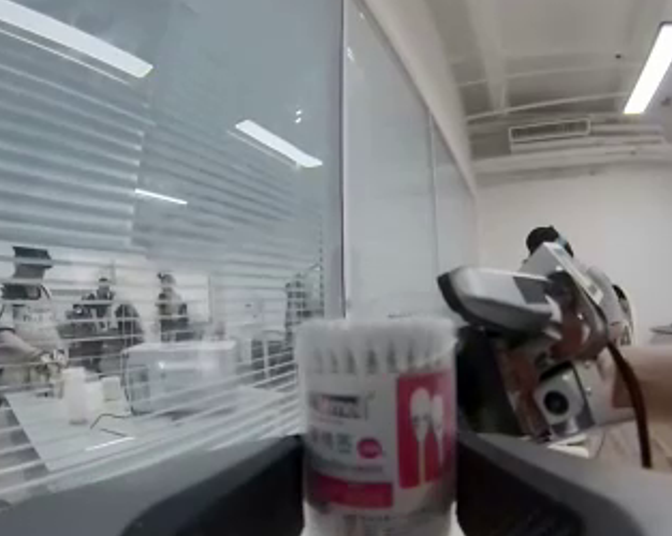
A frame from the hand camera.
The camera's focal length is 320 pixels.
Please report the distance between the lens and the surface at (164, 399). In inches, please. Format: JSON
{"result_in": 16.0}
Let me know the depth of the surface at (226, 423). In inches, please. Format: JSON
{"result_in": 19.0}
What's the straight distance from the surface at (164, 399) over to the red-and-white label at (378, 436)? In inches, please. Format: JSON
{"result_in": 17.4}
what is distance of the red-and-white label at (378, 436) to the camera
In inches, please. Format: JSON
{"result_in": 2.8}
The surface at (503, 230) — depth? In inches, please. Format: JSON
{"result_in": 134.7}
